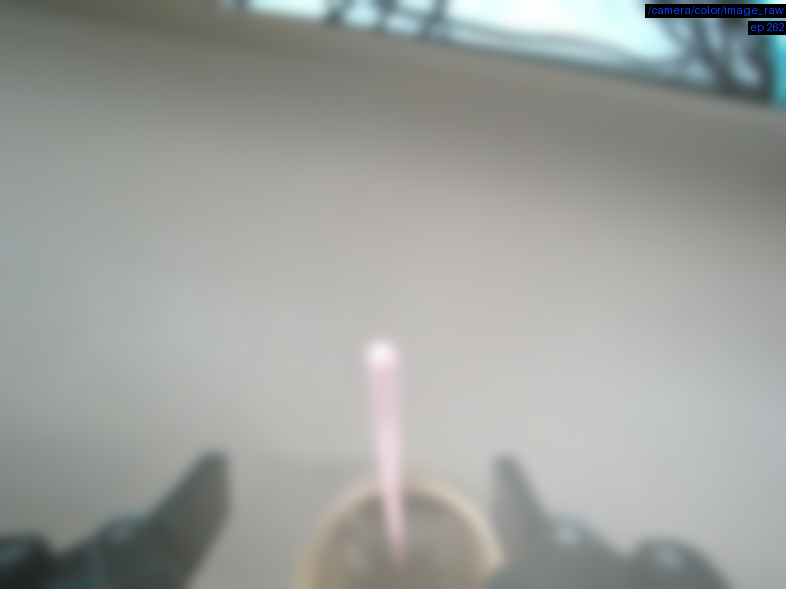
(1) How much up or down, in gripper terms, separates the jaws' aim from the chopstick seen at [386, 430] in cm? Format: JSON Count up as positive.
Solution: {"up_cm": 1.6}
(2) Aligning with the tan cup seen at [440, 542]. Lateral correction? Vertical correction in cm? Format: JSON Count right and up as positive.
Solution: {"right_cm": 3.9, "up_cm": -10.5}
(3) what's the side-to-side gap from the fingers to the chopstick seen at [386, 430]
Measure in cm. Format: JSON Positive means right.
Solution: {"right_cm": 0.8}
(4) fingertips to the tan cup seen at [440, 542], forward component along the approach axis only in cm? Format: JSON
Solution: {"answer_cm": 11.4}
